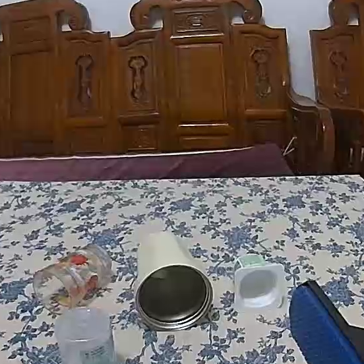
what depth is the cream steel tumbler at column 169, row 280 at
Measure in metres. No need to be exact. about 0.5 m
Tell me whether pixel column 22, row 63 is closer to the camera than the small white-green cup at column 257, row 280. nope
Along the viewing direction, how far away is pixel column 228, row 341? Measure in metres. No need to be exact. about 0.4 m
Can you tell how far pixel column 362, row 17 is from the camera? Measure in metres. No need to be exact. about 1.5 m
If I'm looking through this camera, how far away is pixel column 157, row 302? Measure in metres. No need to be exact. about 0.5 m
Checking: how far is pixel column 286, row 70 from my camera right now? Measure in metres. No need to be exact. about 1.5 m
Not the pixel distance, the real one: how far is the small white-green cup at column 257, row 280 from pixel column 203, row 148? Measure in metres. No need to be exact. about 1.1 m
